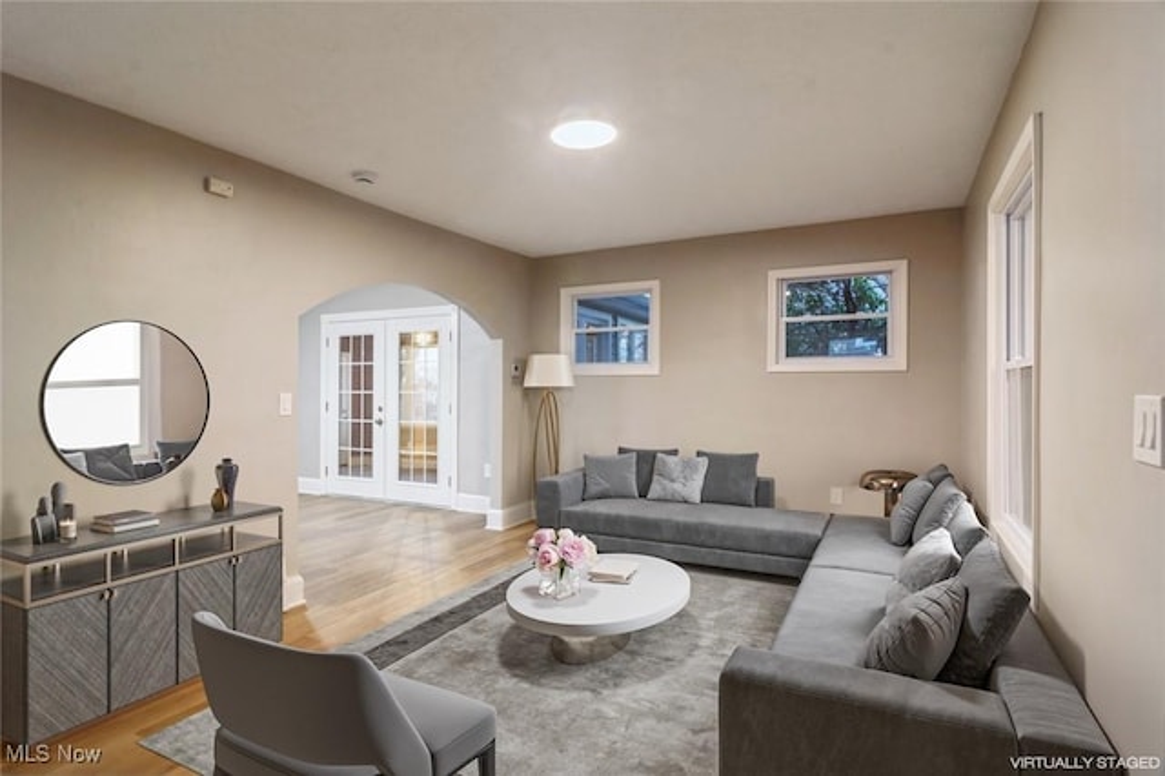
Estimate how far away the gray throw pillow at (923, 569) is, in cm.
238.5
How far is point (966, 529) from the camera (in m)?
2.578
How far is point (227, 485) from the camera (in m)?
3.254
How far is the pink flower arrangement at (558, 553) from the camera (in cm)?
297.3
